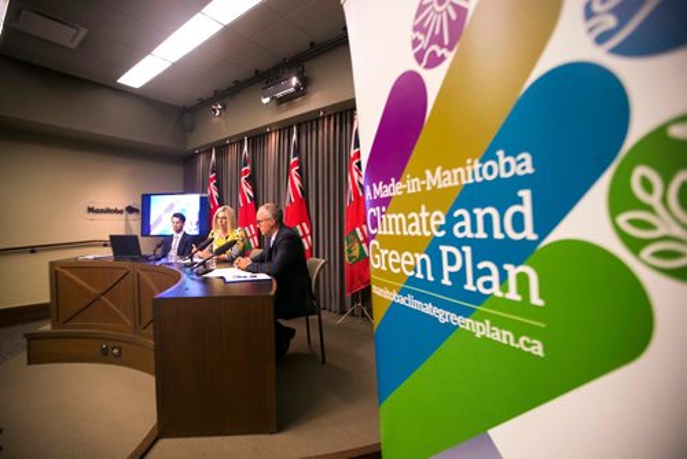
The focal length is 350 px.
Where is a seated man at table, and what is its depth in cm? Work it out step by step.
Pixel: (282, 271)
Edges: (269, 204), (285, 353)
Apparent size = √((285 − 269)² + (353 − 204)²) = 150 px
True size ≈ 115.2 cm
Depth = focal length × true size / apparent size = 350 × 115.2 / 150 = 268.8 cm
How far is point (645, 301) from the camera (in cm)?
90.3
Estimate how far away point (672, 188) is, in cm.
87.6
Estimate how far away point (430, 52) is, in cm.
122.1
